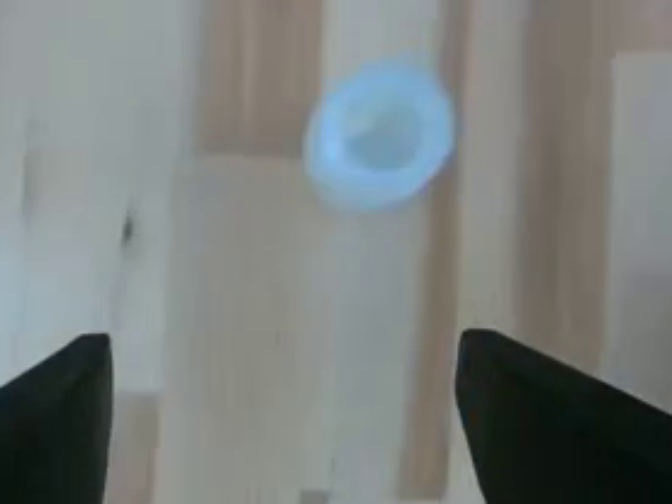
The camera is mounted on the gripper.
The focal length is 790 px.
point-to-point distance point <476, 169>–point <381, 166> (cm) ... 7.1
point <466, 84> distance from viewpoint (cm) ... 24.8
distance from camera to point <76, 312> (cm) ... 23.5
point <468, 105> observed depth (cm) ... 24.8
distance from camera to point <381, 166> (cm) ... 18.4
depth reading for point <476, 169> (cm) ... 24.8
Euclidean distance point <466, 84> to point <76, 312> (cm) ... 13.8
